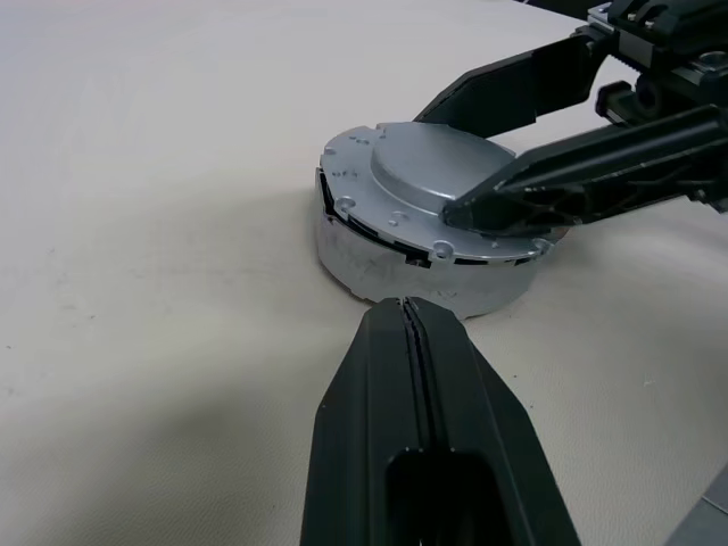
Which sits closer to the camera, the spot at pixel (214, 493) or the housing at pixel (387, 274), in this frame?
the spot at pixel (214, 493)
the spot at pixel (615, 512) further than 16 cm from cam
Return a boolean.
false
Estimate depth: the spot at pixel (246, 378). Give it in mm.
126 mm
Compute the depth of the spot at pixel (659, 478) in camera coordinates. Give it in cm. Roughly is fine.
13 cm
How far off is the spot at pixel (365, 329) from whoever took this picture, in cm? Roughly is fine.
8 cm
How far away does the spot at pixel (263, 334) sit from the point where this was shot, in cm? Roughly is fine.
14 cm
